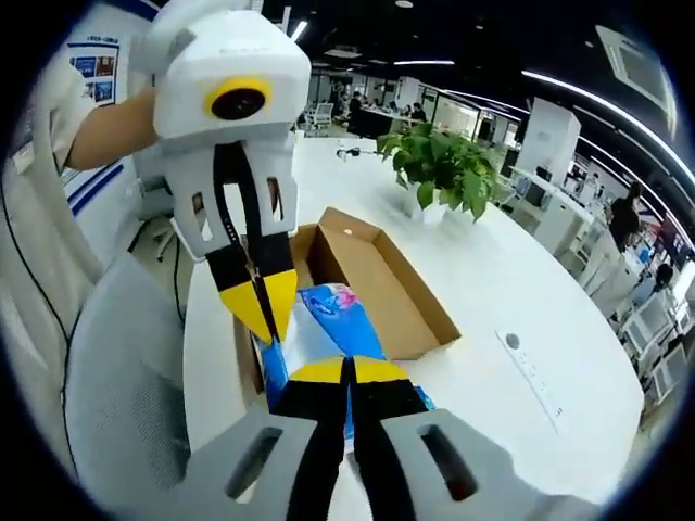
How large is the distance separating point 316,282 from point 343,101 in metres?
6.728

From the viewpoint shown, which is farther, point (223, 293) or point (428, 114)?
point (428, 114)

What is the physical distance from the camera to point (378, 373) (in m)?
0.086

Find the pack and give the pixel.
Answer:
[326, 315]

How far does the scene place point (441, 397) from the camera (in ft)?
0.926

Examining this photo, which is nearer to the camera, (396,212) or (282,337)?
(282,337)

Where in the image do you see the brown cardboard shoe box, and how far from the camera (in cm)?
(375, 276), 40.0 cm

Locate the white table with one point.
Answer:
(521, 282)

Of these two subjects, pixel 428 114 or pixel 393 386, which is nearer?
pixel 393 386

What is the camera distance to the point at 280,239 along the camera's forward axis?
0.128 m

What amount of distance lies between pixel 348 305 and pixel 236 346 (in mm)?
254

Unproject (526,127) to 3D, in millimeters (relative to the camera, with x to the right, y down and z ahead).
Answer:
(4169, -3035, 3504)

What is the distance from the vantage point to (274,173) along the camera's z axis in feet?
0.398

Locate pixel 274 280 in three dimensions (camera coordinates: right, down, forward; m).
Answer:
(-0.043, 0.014, 0.127)

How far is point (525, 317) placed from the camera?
0.416m

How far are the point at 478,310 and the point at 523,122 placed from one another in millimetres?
5956

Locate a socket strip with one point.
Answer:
(534, 375)

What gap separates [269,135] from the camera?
0.109m

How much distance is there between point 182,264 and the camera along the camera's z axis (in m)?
1.422

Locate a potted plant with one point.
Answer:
[440, 163]

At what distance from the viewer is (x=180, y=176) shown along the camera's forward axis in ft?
0.296

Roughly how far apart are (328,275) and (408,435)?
35.4 cm
